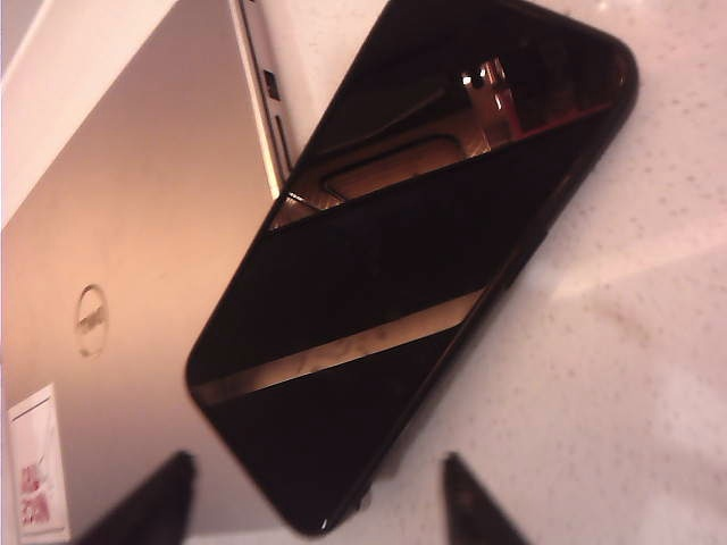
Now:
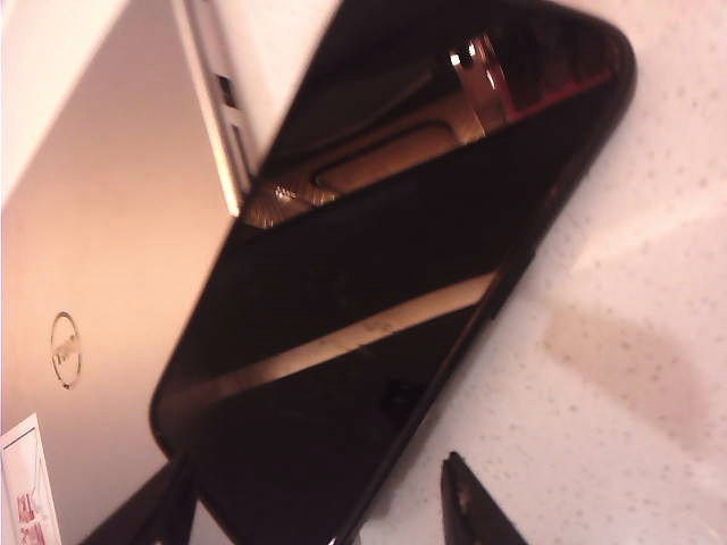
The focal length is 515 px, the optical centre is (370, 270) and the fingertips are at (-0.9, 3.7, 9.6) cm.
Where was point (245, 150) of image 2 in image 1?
[286, 140]
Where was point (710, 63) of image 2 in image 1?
[704, 78]
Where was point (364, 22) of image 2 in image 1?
[400, 32]
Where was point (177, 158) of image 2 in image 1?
[223, 143]
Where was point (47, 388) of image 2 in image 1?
[67, 359]
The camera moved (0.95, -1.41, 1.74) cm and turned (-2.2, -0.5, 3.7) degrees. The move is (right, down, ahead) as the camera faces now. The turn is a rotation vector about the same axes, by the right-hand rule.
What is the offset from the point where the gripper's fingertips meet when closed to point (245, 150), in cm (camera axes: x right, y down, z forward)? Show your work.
Same point in image 1: (286, 140)
Lens distortion: small
Without the rotation = (286, 140) rotated by (2.2, 0.5, -3.7) degrees = (281, 125)
Parallax in x = 281 - 245 = 36 px
Pixels from centre = 281 - 370 = -89 px
Depth = (focal length · move right - pixels from centre · move ahead) / parallax = (515 · 0.95 - (-89) · 1.74) / 36 = (489.25 - (-154.86)) / 36 = 644.11 / 36 = 17.9 cm
Right of the camera = (x - centre x) · depth / focal length = (245 - 370) · 17.9 / 515 = -4.3 cm
Down from the camera = (y - centre y) · depth / focal length = (150 - 270) · 17.9 / 515 = -4.2 cm
Offset = (right, down, depth) - fingertips = (-4.3, -4.2, 17.9) - (-0.9, 3.7, 9.6) = (-3.4, -7.9, 8.3) cm
Is that point where the fingertips would close? no
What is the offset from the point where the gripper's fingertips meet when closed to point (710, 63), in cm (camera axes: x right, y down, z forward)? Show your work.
Same point in image 1: (704, 78)
Lens distortion: small
Without the rotation = (704, 78) rotated by (2.2, 0.5, -3.7) degrees = (702, 32)
Parallax in y = 32 - 63 = -31 px
Pixels from centre = 32 - 270 = -238 px
Depth = (focal length · move down - pixels from centre · move ahead) / parallax = (515 · (-1.41) - (-238) · 1.74) / (-31) = (-726.15 - (-414.12)) / (-31) = -312.03 / (-31) = 10.1 cm
Right of the camera = (x - centre x) · depth / focal length = (710 - 370) · 10.1 / 515 = 6.7 cm
Down from the camera = (y - centre y) · depth / focal length = (63 - 270) · 10.1 / 515 = -4.1 cm
Offset = (right, down, depth) - fingertips = (6.7, -4.1, 10.1) - (-0.9, 3.7, 9.6) = (7.6, -7.8, 0.5) cm
Is that point where the fingertips would close? no
